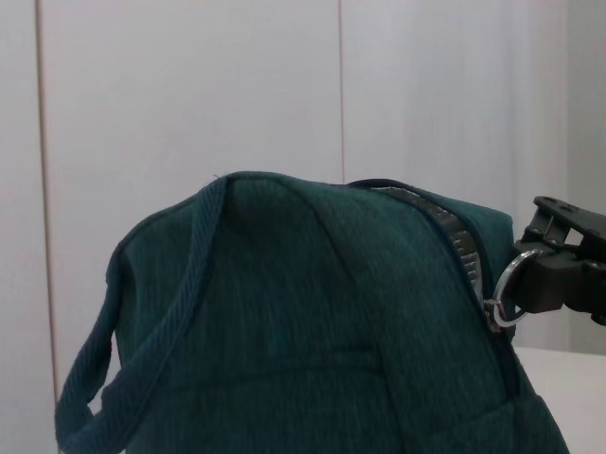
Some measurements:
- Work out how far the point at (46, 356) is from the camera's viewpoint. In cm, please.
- 40.3 centimeters
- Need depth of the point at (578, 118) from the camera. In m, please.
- 1.574 meters
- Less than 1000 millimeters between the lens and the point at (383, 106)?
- yes
